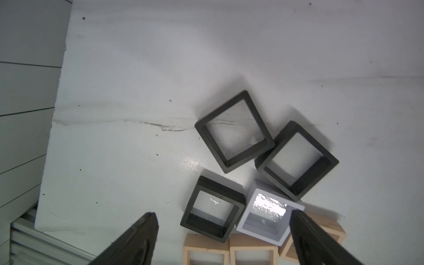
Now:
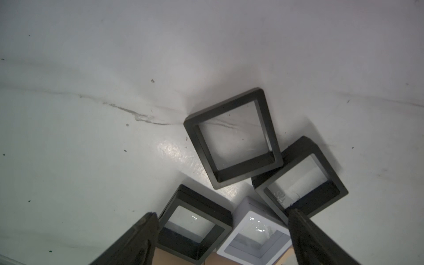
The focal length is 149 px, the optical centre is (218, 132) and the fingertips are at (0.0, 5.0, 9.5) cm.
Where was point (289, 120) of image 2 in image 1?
[276, 110]
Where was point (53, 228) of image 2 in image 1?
[112, 222]
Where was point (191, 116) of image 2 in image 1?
[199, 120]
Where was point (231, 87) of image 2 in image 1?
[225, 93]
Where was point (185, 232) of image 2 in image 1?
[209, 217]
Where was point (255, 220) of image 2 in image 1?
[264, 198]
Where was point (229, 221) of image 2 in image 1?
[242, 201]
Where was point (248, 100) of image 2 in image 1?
[237, 101]
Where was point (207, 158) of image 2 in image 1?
[216, 150]
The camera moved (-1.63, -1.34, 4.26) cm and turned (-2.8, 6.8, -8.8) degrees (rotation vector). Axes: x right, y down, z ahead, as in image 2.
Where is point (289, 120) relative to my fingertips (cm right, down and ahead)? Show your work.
In image 1: (276, 110)
Lens distortion: small
With the camera's turn undone = (276, 110) rotated by (2.8, -6.8, 8.8) degrees = (260, 111)
Shift in x = 260 − 289 = -29 px
Pixels from centre = 260 − 218 = 42 px
Depth = (focal length × move right − pixels from centre × move ahead) ÷ shift = (149 × (-1.63) − 42 × 4.26) ÷ (-29) = (-242.87 − 178.92) ÷ (-29) = -421.79 ÷ (-29) = 14.5 cm
Right of the camera = (x − centre x) × depth ÷ focal length = (289 − 218) × 14.5 ÷ 149 = 6.9 cm
Down from the camera = (y − centre y) × depth ÷ focal length = (120 − 132) × 14.5 ÷ 149 = -1.2 cm
From the fingertips = (right, down, depth) − fingertips = (6.9, -1.2, 14.5) − (0.0, 5.0, 9.5) = (6.9, -6.2, 5.0) cm
Between the fingers? no
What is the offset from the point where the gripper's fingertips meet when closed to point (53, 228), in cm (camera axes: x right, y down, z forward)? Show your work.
In image 1: (112, 222)
Lens distortion: small
With the camera's turn undone = (112, 222) rotated by (2.8, -6.8, 8.8) degrees = (73, 201)
Shift in y = 201 − 228 = -27 px
Pixels from centre = 201 − 132 = 69 px
Depth = (focal length × move down − pixels from centre × move ahead) ÷ shift = (149 × (-1.34) − 69 × 4.26) ÷ (-27) = (-199.66 − 293.94) ÷ (-27) = -493.6 ÷ (-27) = 18.3 cm
Right of the camera ≈ -20.3 cm
Down from the camera ≈ 10.9 cm
From the fingertips = (right, down, depth) − fingertips = (-20.3, 10.9, 18.3) − (0.0, 5.0, 9.5) = (-20.3, 5.9, 8.8) cm
Between the fingers? no
